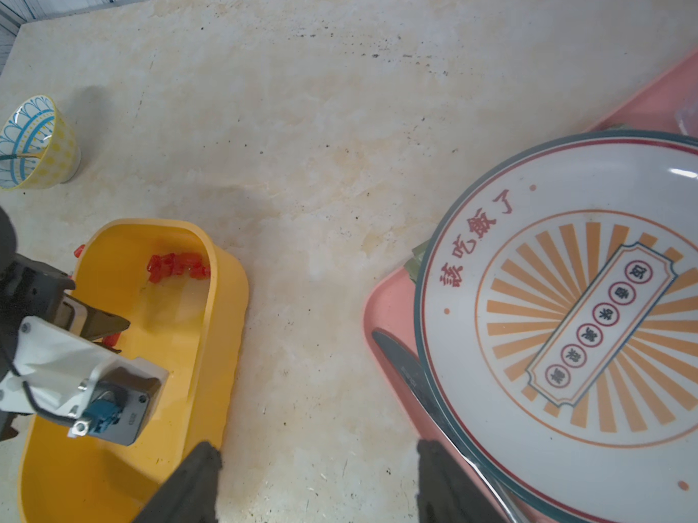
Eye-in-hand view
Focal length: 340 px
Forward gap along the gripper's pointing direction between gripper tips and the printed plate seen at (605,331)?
9.8 centimeters
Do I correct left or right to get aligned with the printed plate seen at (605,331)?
right
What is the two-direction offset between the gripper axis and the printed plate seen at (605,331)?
right by 16.5 centimeters, down by 3.9 centimeters
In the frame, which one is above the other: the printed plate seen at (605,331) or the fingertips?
the printed plate seen at (605,331)
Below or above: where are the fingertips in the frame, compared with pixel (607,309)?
below
